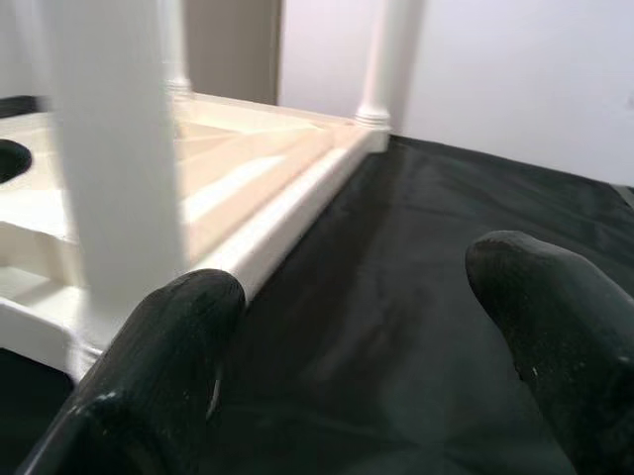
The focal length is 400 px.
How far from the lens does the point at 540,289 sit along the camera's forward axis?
72mm

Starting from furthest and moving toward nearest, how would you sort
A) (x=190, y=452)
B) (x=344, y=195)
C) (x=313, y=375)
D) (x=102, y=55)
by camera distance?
(x=344, y=195) → (x=313, y=375) → (x=102, y=55) → (x=190, y=452)

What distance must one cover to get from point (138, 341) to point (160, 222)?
6.8 centimetres

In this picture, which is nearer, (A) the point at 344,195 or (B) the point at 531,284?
(B) the point at 531,284

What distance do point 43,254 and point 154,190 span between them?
0.147 metres

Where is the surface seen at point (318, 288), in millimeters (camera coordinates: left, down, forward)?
(0, 36, 260)

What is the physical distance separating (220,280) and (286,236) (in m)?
0.195

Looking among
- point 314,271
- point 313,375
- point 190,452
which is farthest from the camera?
point 314,271

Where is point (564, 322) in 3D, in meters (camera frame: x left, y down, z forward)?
(-0.041, 0.015, 0.067)

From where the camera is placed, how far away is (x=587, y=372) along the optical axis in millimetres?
62

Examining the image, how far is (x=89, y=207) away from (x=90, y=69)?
0.041m

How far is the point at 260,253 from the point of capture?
9.57 inches

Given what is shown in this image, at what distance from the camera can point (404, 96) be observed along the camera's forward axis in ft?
2.097

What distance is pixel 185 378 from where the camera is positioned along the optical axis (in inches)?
2.62

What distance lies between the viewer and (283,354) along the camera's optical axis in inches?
7.76

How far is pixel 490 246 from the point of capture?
0.092 m

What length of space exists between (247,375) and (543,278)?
14.2cm

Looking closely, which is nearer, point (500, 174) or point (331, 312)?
point (331, 312)

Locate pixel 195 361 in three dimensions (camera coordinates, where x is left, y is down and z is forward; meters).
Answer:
(0.021, 0.022, 0.070)

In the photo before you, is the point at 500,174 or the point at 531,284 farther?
the point at 500,174

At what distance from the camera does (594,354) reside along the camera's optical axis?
2.39 inches

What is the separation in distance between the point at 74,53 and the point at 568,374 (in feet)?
0.440

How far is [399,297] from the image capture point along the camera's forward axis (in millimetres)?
263
